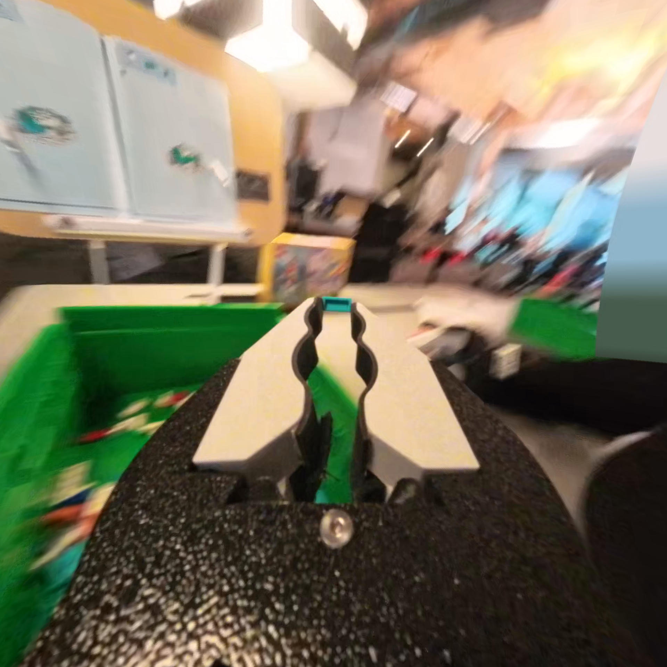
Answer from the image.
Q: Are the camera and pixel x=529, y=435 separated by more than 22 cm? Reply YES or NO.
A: YES
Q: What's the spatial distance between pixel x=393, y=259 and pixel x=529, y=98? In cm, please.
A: 439.9 cm
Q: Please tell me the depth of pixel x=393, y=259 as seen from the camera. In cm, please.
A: 261.8 cm
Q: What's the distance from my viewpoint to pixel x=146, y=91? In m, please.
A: 0.306 m
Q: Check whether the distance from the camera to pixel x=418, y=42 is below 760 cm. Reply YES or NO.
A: YES
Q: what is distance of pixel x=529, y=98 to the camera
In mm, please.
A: 4466 mm
